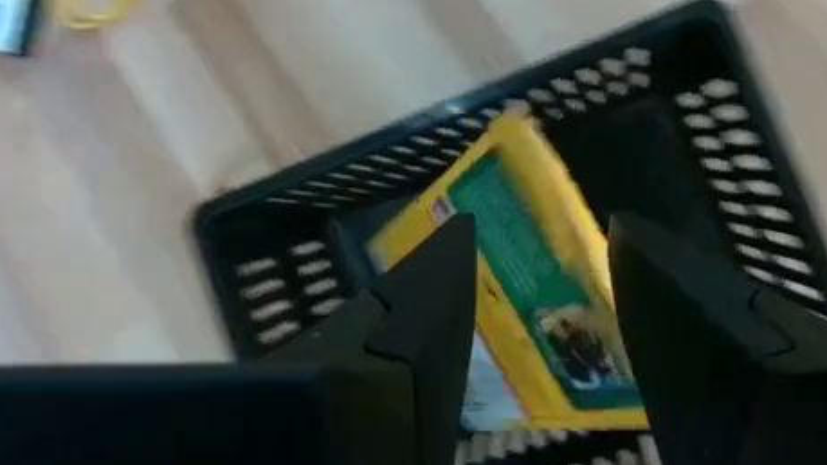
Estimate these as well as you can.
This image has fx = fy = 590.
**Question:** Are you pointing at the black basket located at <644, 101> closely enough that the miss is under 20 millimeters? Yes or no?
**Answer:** no

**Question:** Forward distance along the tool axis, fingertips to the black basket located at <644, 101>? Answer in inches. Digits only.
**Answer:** 3.3

